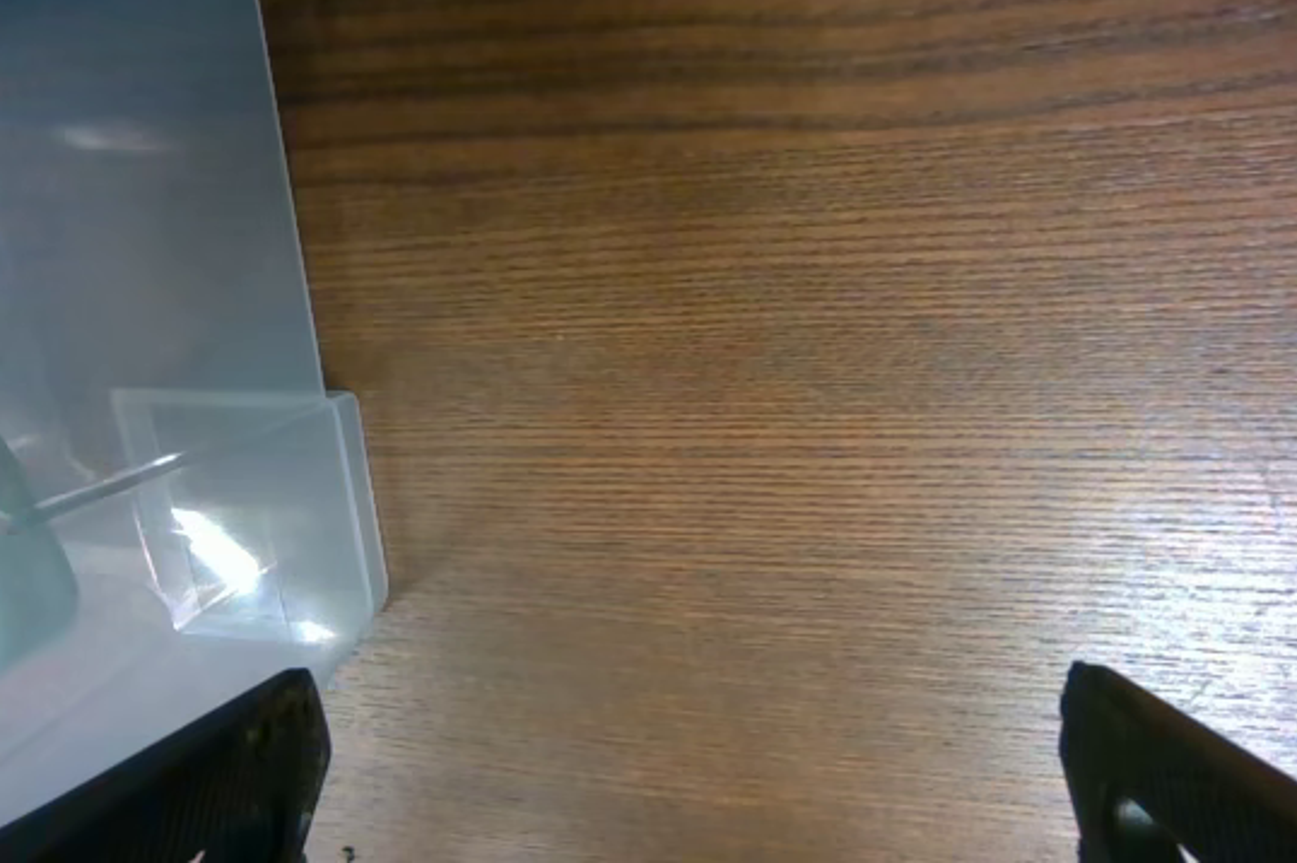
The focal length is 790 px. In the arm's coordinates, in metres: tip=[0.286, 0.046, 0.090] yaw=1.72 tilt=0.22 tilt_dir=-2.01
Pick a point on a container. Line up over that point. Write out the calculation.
Container: at (155, 517)
Spot straight below the gripper: (754, 448)
Offset right in the picture: about -0.177 m
Offset up in the picture: about -0.035 m
Picture right, in the arm's axes = (cos(yaw), sin(yaw)) = (cos(1.72), sin(1.72)) = (-0.149, 0.989)
Picture up, in the arm's axes = (-sin(yaw), cos(yaw)) = (-0.989, -0.149)
Move = offset right * picture right + offset up * picture up = -0.177 * (-0.149, 0.989) + (-0.035) * (-0.989, -0.149) = (0.061, -0.170) m
Goal = tip + move = (0.286, 0.046) + (0.061, -0.170) = (0.347, -0.124) m
Length of the move = sqrt(0.061^2 + (-0.170)^2) = 0.181 m
Lined up already (within 0.02 m)? 0.181 >= 0.02, so no
